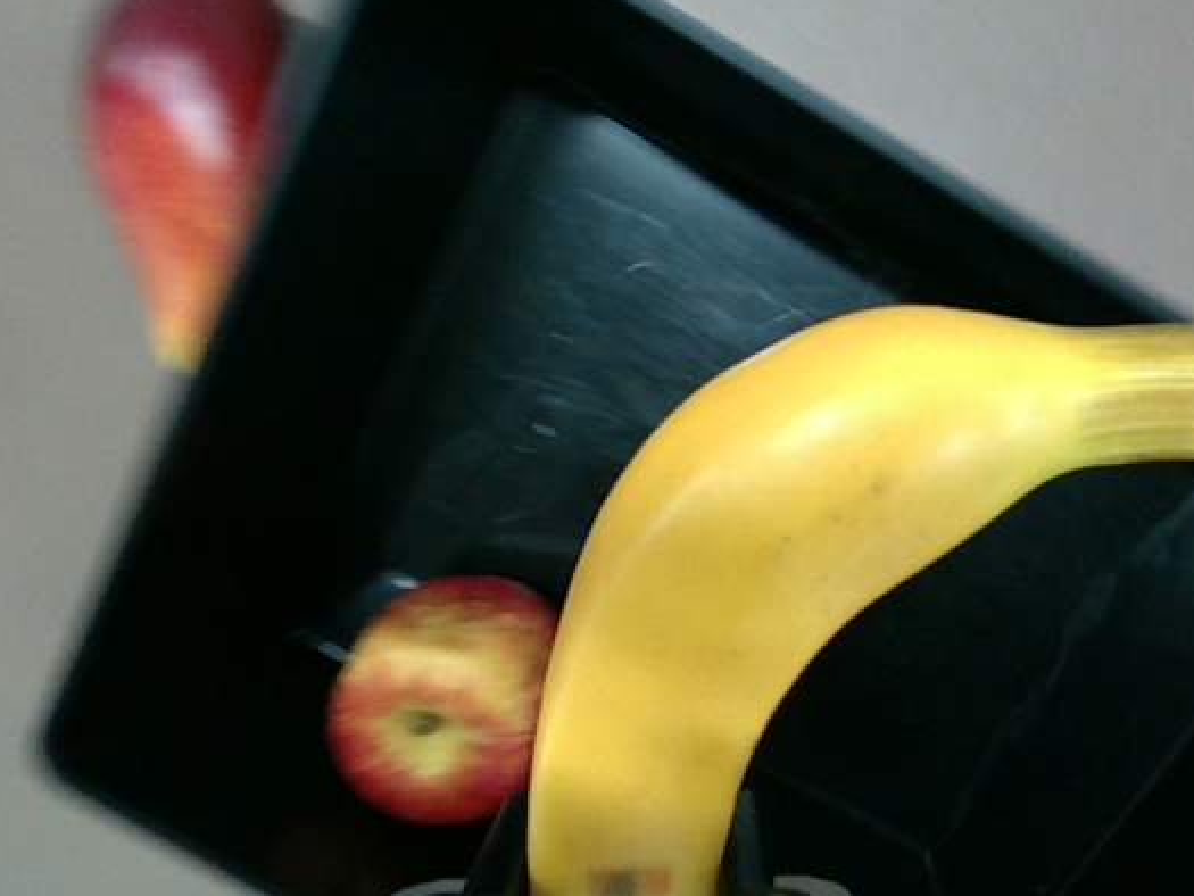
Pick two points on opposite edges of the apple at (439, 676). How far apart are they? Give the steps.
Physical size ≈ 7.7 cm
Endpoints: (413, 822), (458, 576)
Size in the image = √((458 - 413)² + (822 - 576)²) = 250 px
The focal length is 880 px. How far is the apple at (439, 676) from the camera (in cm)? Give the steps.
Depth = focal length × physical size / size in the image = 880 × 7.7 / 250 = 27.1 cm
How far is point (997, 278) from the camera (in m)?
0.227
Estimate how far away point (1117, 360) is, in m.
0.112
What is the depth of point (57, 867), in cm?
37.3
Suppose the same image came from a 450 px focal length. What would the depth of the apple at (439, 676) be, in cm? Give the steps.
Depth = focal length × physical size / size in the image = 450 × 7.7 / 250 = 13.9 cm
